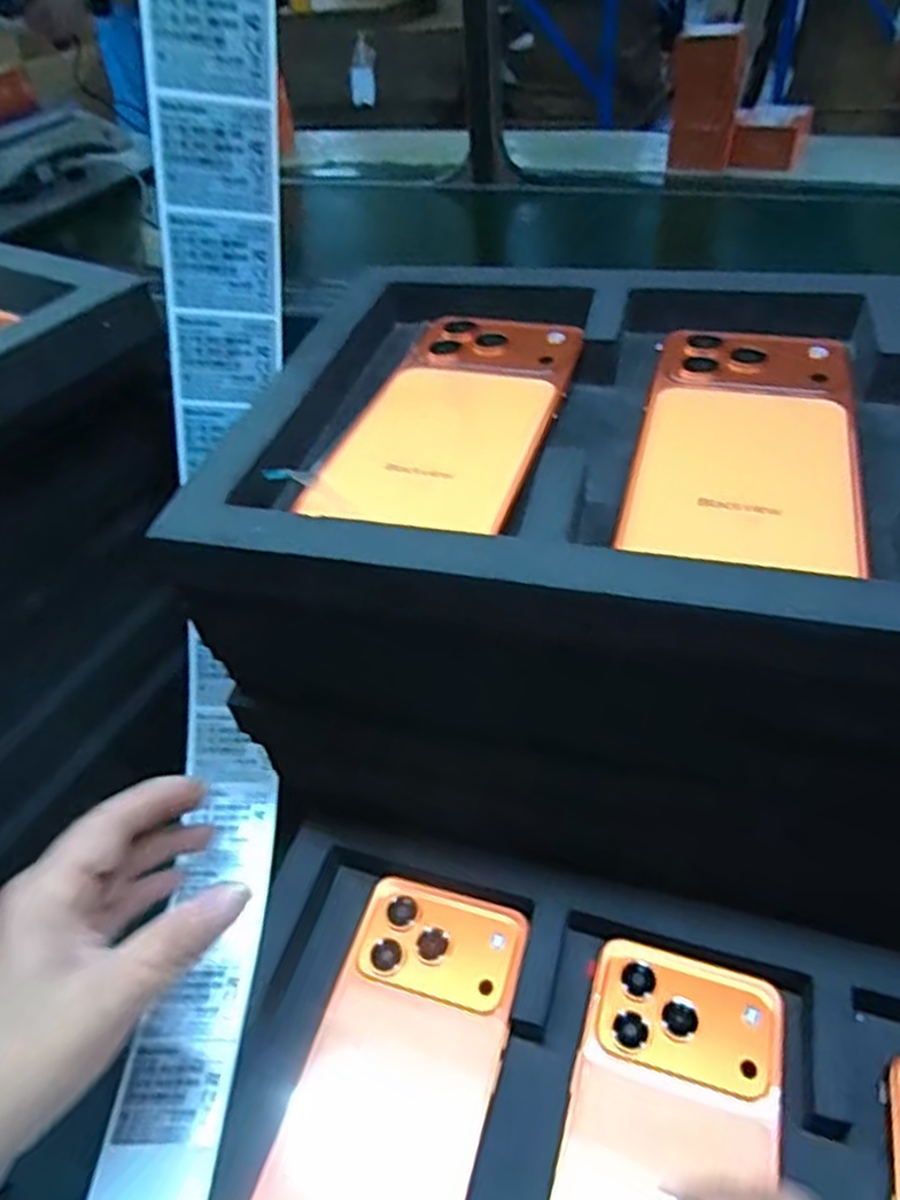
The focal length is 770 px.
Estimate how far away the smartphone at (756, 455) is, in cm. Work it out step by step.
Opposite edges: (614, 535), (867, 534)
Physical size parallel to the image plane ≈ 9.3 cm
Size in the image = √((867 - 614)² + (535 - 534)²) = 253 px
Distance = focal length × physical size / size in the image = 770 × 9.3 / 253 = 28.3 cm
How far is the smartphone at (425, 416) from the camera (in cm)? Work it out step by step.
Opposite edges: (294, 512), (580, 331)
Physical size parallel to the image plane ≈ 13.6 cm
Size in the image = √((580 - 294)² + (512 - 331)²) = 338 px
Distance = focal length × physical size / size in the image = 770 × 13.6 / 338 = 31.0 cm
